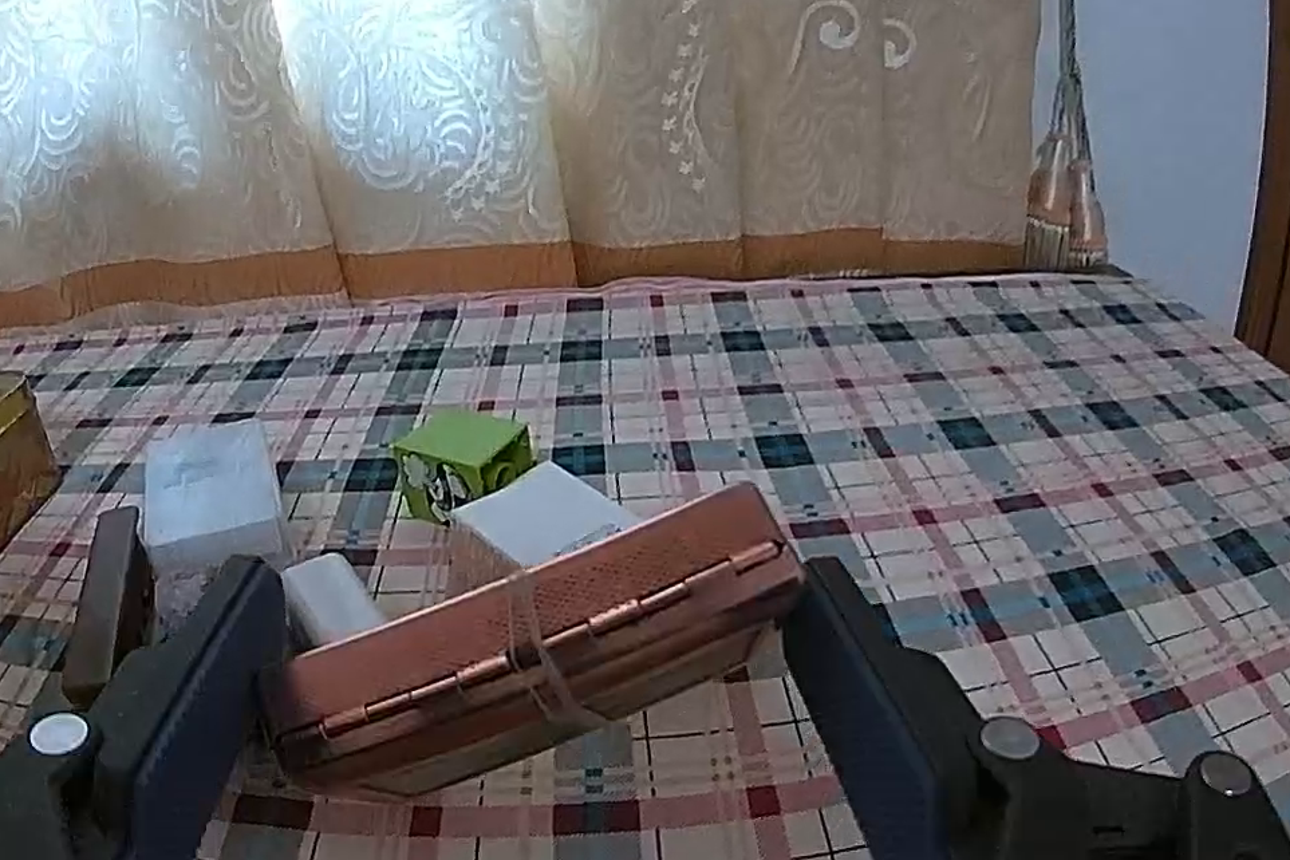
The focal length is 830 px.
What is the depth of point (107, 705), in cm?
7.8
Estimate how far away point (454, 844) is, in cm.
17.1
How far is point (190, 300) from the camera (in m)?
0.520
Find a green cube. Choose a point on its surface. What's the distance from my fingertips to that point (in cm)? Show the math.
Where the fingertips would meet: at (535, 576), depth ~ 12.9 cm
Green cube: at (456, 457), depth ~ 28.1 cm
Ahead = object depth - fingertip depth = 28.1 - 12.9 = 15.2 cm
Right of the fingertips ~ -2.6 cm
Down from the fingertips ~ 0.0 cm
Total distance = sqrt(ahead**2 + right**2 + down**2) = sqrt(15.2**2 + (-2.6)**2 + 0.0**2) = 15.4 cm
